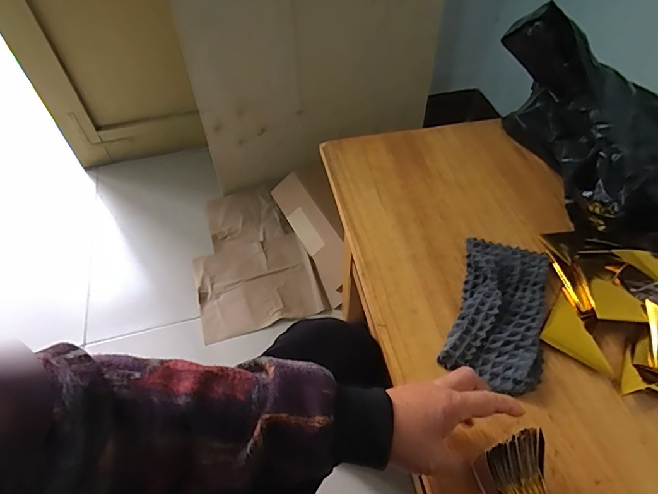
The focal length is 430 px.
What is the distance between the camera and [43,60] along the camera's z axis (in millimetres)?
887

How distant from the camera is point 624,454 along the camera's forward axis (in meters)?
0.39

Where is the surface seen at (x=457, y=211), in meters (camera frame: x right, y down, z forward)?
(0.174, -0.047, 0.573)

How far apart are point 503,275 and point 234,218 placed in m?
0.79

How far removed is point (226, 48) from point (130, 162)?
44.6 centimetres

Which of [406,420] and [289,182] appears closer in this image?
[406,420]

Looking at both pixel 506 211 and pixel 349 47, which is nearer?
pixel 506 211

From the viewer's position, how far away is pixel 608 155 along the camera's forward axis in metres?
0.50

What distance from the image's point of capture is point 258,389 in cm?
31.4

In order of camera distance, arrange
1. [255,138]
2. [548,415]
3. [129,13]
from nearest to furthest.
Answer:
[548,415]
[129,13]
[255,138]

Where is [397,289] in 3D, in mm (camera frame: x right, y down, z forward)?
(81, 49, 500)

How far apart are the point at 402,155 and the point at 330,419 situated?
1.430 ft

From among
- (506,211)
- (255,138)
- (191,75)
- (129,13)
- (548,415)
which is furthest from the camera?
(255,138)

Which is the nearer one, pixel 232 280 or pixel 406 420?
pixel 406 420

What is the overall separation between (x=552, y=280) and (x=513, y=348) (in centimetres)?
11.5

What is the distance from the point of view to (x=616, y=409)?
0.42 metres

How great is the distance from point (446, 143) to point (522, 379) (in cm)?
38.0

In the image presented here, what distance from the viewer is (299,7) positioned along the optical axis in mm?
956

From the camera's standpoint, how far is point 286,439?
0.30 m

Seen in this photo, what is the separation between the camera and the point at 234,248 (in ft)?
3.58

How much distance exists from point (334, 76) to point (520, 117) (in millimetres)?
576

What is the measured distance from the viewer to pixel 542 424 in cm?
40.5

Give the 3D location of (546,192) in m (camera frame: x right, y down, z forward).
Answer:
(0.303, -0.076, 0.585)
